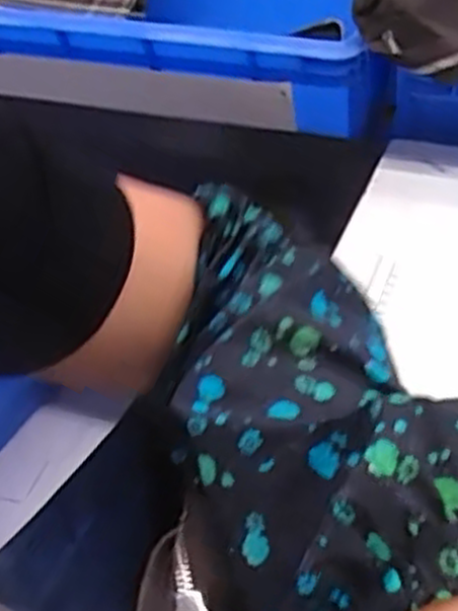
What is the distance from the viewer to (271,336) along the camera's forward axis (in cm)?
30.7

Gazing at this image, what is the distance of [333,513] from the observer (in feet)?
0.75

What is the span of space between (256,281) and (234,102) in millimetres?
353

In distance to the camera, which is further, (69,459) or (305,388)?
(69,459)

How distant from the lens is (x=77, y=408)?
892 mm

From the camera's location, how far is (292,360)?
0.996 ft

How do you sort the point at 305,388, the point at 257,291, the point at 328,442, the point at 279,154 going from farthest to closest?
the point at 279,154, the point at 257,291, the point at 305,388, the point at 328,442

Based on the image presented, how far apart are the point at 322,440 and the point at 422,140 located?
439 mm

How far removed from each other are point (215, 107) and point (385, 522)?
49.2 cm

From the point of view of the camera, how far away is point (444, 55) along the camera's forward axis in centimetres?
54.5

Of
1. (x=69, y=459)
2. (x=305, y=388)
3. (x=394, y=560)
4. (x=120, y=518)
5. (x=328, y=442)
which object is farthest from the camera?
(x=120, y=518)

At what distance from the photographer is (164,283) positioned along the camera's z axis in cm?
34.3

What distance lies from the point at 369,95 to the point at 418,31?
7.2cm

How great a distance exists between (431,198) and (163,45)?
0.796 feet

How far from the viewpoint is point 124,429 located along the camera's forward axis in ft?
3.16

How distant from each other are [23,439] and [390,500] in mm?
672

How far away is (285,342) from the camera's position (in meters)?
0.31

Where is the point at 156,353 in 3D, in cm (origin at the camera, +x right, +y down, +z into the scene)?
(-3.1, 2.1, 34.4)

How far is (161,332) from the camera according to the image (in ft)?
1.12

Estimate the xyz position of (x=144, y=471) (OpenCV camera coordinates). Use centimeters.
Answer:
(-10.3, 20.2, 96.4)

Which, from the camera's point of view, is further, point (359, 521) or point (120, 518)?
point (120, 518)

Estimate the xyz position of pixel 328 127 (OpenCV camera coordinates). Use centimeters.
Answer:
(8.2, -14.6, 66.5)

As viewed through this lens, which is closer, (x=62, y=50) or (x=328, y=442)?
(x=328, y=442)
